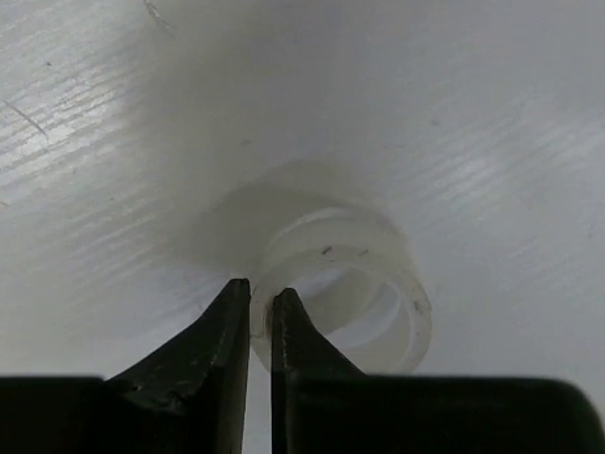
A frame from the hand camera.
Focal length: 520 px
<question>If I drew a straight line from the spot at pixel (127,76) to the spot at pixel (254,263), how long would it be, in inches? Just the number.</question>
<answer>2.5</answer>
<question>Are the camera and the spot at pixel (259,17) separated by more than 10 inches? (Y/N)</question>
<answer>N</answer>
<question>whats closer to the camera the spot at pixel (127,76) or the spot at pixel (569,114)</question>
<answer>spot at pixel (127,76)</answer>
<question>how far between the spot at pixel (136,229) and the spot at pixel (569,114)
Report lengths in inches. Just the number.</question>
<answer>5.2</answer>
